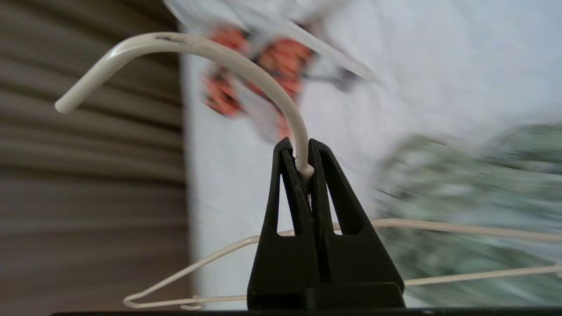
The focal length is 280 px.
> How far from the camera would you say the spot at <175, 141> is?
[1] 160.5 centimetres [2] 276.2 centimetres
[1]
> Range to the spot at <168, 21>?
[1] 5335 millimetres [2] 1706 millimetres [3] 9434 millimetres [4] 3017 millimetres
[2]
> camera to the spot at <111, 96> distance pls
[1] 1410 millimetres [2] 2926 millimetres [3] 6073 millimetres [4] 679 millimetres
[1]
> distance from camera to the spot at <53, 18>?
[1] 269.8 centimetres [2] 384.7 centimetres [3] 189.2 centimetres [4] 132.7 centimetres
[4]
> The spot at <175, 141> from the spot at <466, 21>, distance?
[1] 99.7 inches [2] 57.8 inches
[2]
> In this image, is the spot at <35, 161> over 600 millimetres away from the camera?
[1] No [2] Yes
[2]
